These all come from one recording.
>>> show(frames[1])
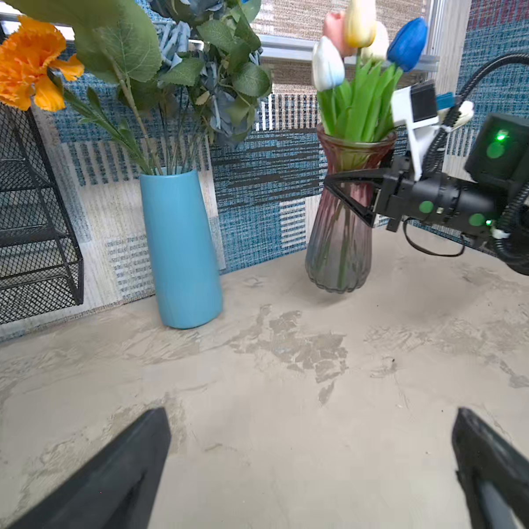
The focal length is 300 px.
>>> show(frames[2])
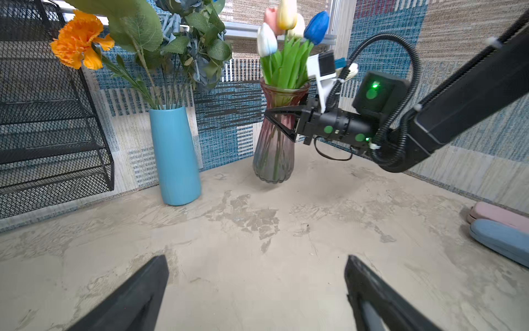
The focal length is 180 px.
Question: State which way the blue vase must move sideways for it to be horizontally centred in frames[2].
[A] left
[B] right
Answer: [B] right

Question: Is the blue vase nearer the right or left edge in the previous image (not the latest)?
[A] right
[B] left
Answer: [B] left

